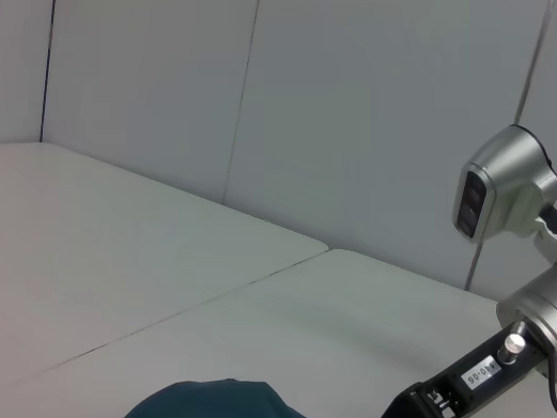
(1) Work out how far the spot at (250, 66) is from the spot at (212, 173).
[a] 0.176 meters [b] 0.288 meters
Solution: [a] 0.176 meters
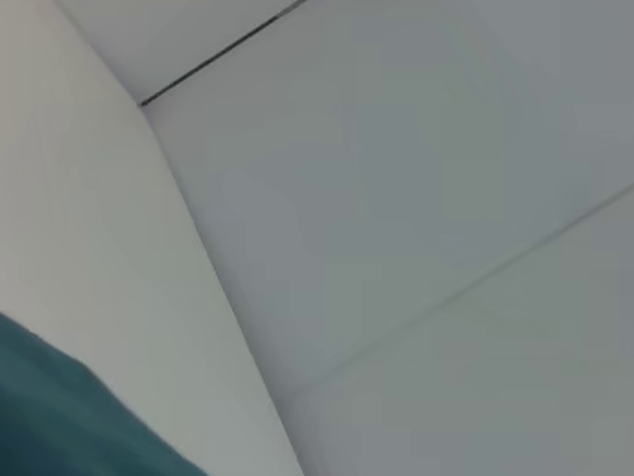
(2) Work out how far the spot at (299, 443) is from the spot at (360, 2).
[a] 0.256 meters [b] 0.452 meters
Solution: [b] 0.452 meters
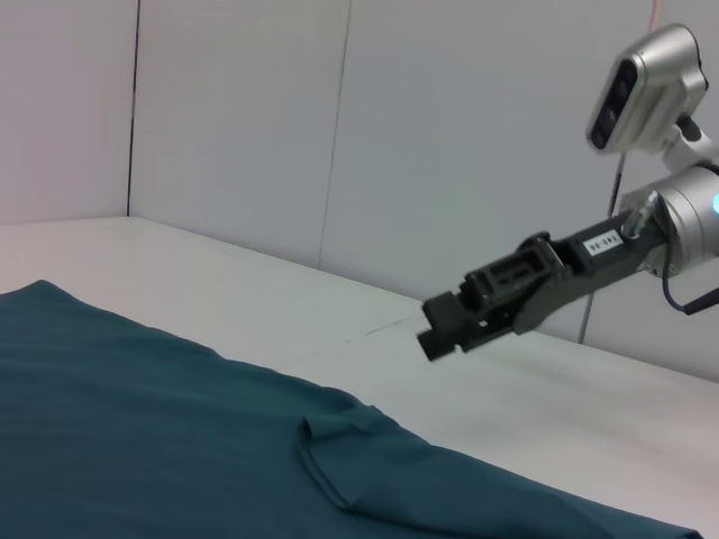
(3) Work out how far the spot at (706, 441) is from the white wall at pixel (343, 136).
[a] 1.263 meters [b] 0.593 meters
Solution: [b] 0.593 meters
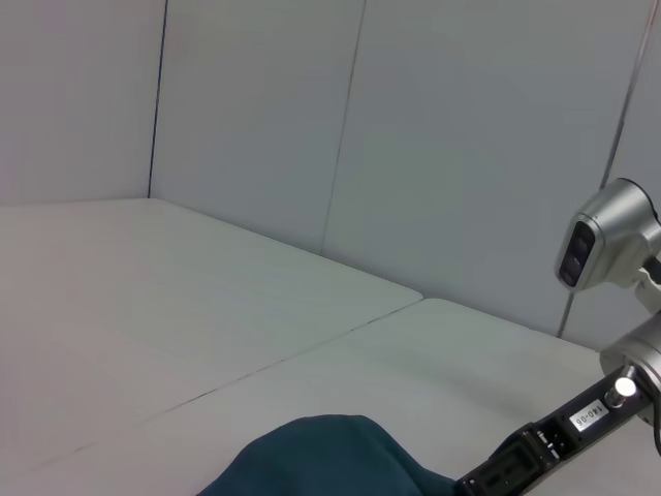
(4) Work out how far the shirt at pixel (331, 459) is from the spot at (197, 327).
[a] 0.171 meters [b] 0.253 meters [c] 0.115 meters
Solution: [b] 0.253 meters
